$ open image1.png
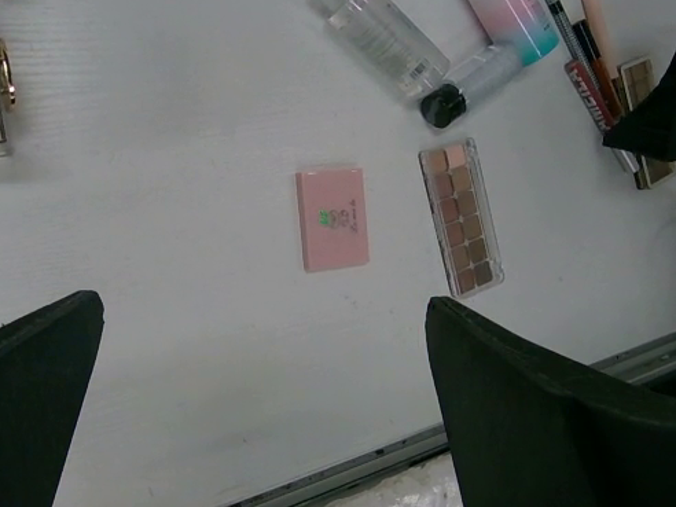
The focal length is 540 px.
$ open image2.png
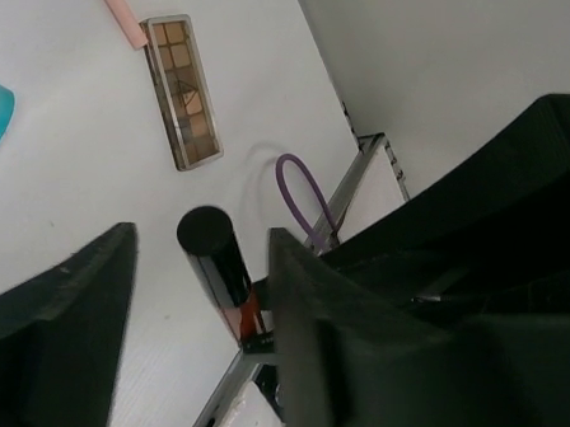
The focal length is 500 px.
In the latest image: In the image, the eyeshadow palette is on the left.
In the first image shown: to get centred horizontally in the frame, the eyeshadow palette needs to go left.
